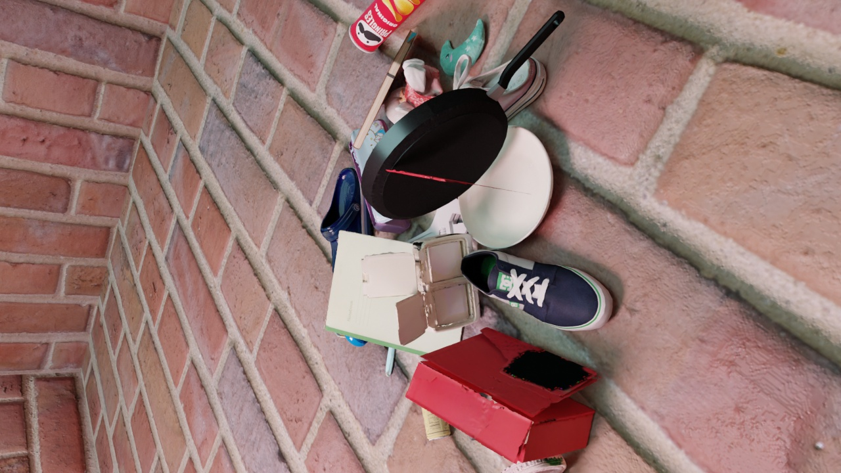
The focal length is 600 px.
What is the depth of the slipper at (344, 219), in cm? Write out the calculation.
Edge pixels: (352, 167), (333, 270)
True span across the line of sight ~ 20.7 cm
Apparent span = sqrt((352 - 333)**2 + (270 - 167)**2) = 105 px
Depth = focal length * true span / apparent span = 600 * 20.7 / 105 = 118.3 cm
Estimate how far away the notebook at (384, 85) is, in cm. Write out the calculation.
Edge pixels: (414, 31), (354, 148)
True span across the line of sight ~ 23.1 cm
Apparent span = sqrt((414 - 354)**2 + (148 - 31)**2) = 131 px
Depth = focal length * true span / apparent span = 600 * 23.1 / 131 = 105.8 cm
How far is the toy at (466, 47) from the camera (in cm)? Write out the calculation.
Edge pixels: (439, 63), (485, 32)
True span across the line of sight ~ 9.3 cm
Apparent span = sqrt((485 - 439)**2 + (63 - 32)**2) = 55 px
Depth = focal length * true span / apparent span = 600 * 9.3 / 55 = 101.5 cm
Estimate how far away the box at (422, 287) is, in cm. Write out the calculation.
Edge pixels: (362, 278), (475, 249)
True span across the line of sight ~ 17.1 cm
Apparent span = sqrt((475 - 362)**2 + (278 - 249)**2) = 117 px
Depth = focal length * true span / apparent span = 600 * 17.1 / 117 = 87.7 cm
